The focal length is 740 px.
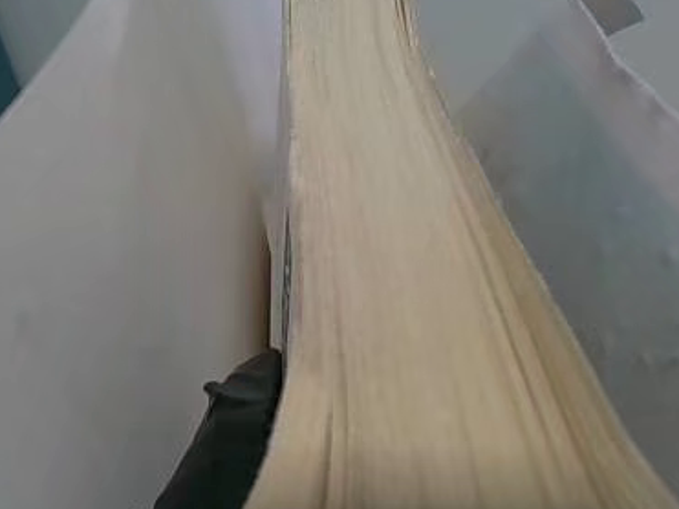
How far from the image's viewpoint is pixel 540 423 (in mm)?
64

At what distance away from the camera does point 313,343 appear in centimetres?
6.5

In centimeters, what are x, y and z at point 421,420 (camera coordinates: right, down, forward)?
(0.7, 1.4, 6.3)

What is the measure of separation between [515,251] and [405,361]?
0.062 ft

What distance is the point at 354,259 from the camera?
0.07 metres

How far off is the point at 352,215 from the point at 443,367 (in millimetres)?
19

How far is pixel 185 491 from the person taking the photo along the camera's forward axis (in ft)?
0.23

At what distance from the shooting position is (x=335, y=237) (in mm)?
73

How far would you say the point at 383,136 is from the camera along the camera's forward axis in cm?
8.6

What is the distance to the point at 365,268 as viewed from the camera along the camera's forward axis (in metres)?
0.07

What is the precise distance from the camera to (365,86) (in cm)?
9.3

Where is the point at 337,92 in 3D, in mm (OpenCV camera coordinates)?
(0, -20, 92)

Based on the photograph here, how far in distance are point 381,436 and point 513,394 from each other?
1.2 cm

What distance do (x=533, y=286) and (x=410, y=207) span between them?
1.4cm

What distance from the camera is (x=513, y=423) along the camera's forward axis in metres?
0.06

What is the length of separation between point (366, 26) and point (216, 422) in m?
0.06

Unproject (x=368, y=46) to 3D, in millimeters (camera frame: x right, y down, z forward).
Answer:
(4, -27, 100)
